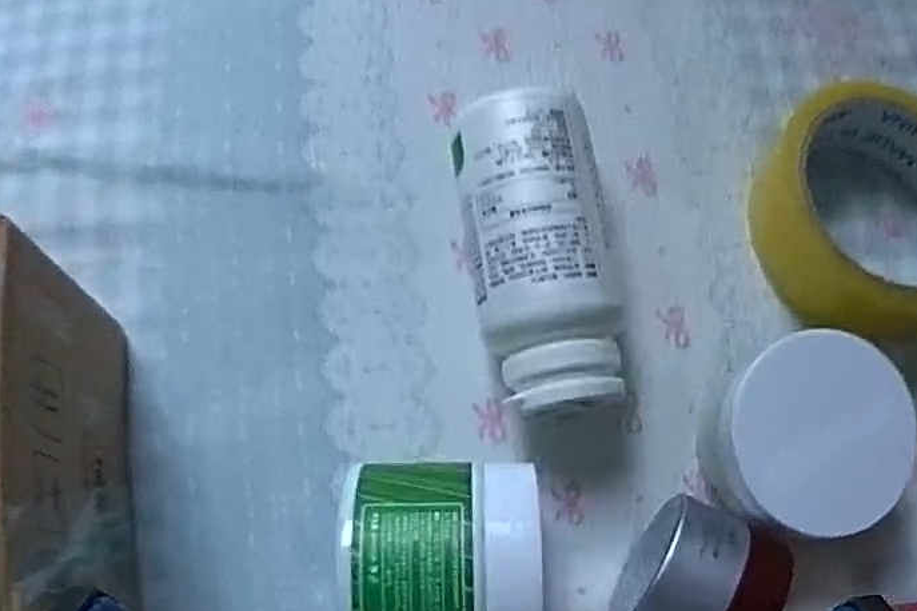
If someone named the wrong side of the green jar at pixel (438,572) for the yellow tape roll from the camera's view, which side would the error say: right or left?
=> Left.
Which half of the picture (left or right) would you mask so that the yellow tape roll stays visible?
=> Left.
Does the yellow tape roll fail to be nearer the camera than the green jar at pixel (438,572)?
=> Yes.
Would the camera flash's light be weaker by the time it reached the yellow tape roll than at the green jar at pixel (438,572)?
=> Yes.
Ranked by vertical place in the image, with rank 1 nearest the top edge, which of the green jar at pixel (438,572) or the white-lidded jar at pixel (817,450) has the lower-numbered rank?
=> The white-lidded jar.
